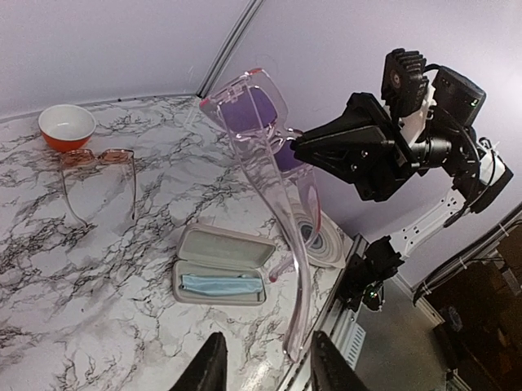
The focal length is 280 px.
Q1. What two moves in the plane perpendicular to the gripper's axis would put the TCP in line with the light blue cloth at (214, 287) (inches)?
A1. 3.3 inches left, 8.5 inches down

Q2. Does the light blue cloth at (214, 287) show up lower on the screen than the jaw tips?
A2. no

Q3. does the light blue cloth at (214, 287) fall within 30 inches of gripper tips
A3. yes

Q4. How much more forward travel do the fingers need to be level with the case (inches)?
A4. 12.0 inches

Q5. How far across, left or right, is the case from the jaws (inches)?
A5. 3.4 inches left

